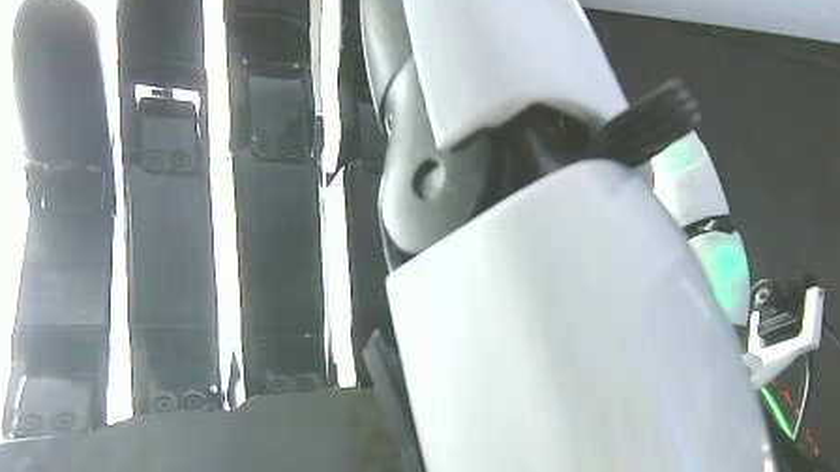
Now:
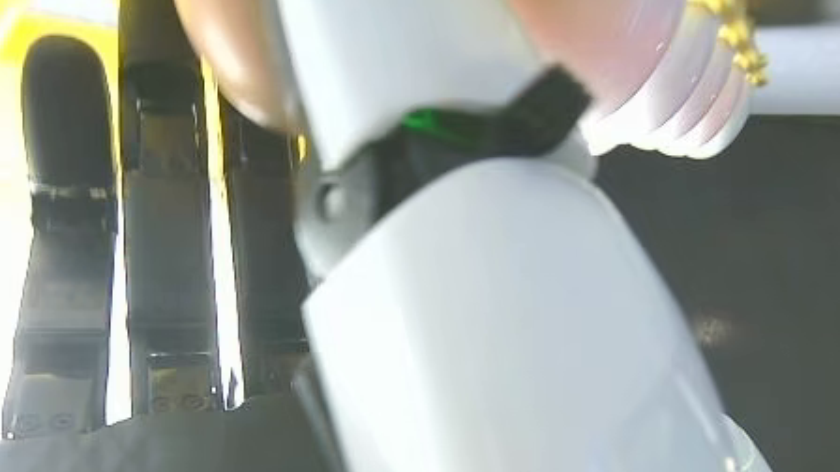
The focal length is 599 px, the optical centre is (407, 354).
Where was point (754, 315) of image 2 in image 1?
hidden
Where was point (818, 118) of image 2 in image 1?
[786, 45]
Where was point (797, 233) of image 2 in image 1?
[752, 148]
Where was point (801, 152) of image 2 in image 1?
[767, 75]
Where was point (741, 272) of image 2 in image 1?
hidden
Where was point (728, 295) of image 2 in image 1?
hidden
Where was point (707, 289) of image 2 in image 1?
hidden
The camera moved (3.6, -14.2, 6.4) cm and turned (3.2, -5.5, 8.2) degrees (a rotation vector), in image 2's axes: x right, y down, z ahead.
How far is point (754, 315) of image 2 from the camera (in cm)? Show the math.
Same point in image 1: hidden, so can't triangulate
Depth ≈ 64.3 cm
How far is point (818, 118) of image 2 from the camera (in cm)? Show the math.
Same point in image 1: (786, 45)
Lens distortion: too large to triangulate
Depth ≈ 55.1 cm
